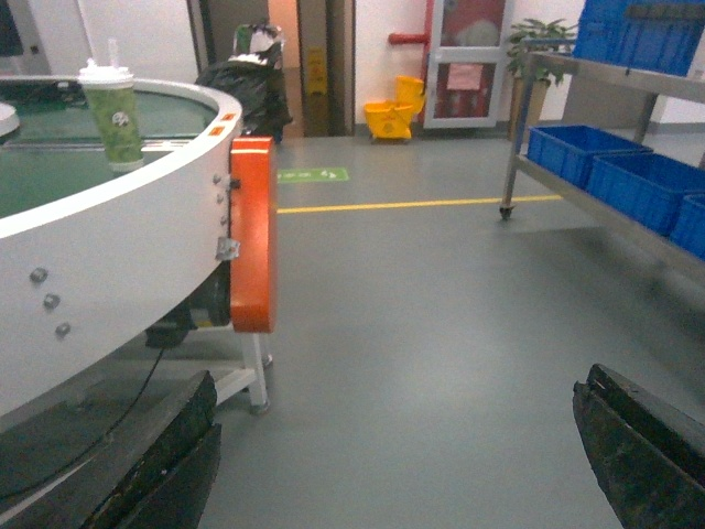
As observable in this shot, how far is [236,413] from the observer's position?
54.11 inches

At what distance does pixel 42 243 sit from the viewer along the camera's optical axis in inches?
22.54

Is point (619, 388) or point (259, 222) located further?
point (259, 222)

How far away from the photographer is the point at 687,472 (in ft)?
0.238

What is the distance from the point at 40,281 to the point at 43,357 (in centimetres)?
10.9

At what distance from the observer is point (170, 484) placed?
0.260ft

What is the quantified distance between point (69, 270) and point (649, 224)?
1784mm

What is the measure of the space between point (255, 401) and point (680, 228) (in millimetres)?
1511

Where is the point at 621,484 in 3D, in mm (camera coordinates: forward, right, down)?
(88, 51, 41)

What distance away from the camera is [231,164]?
957 mm

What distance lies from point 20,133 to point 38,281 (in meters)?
0.760

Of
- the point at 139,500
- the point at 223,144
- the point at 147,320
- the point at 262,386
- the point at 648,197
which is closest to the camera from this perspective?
the point at 139,500

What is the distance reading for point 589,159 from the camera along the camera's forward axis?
75.25 inches

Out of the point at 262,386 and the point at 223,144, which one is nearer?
the point at 223,144

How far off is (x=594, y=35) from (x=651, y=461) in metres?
2.413

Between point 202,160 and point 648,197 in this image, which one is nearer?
point 202,160

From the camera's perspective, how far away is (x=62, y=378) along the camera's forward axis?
639 mm

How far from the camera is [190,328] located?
102.4 centimetres

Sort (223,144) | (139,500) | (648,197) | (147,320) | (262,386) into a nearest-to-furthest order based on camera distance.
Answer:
(139,500), (147,320), (223,144), (262,386), (648,197)

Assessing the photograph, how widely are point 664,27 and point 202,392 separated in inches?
82.42

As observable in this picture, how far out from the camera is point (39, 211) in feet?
1.966

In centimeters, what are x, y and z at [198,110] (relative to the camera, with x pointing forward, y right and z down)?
(134.8, -49.7, -50.2)

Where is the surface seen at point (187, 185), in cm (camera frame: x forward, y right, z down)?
(80.7, -31.7, -16.4)
